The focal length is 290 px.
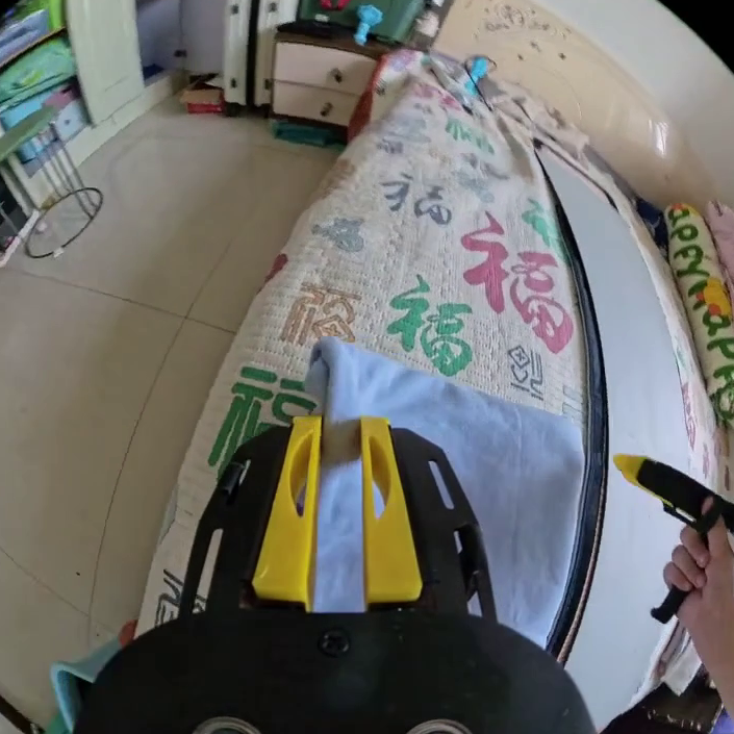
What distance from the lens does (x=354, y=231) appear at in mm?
473

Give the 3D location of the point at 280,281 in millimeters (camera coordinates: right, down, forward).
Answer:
(-124, -128, 410)

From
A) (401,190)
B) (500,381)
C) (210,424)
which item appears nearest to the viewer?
(210,424)

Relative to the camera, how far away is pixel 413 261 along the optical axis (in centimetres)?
47.5

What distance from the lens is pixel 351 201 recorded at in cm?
50.5

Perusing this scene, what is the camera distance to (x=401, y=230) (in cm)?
49.7

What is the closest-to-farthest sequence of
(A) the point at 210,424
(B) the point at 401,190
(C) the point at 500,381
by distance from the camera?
(A) the point at 210,424 → (C) the point at 500,381 → (B) the point at 401,190

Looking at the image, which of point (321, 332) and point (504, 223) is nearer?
point (321, 332)

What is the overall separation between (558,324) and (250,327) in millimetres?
563

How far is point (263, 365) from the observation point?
1.154 ft

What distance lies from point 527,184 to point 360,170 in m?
0.525

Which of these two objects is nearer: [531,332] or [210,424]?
[210,424]

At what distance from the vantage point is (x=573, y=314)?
53.2cm

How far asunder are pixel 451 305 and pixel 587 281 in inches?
17.05

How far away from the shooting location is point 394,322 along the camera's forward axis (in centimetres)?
41.8

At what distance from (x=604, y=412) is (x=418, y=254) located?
0.442 m

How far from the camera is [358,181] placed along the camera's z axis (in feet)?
1.755

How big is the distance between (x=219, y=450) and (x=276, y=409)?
0.278ft

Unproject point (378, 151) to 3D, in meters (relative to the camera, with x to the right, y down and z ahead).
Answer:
(0.035, -0.515, 0.598)

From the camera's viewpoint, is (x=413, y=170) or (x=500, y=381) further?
(x=413, y=170)

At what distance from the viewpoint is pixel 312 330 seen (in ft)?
1.255

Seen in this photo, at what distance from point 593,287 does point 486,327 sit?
42.3 centimetres

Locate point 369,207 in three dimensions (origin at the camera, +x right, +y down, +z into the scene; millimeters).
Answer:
(7, -296, 504)
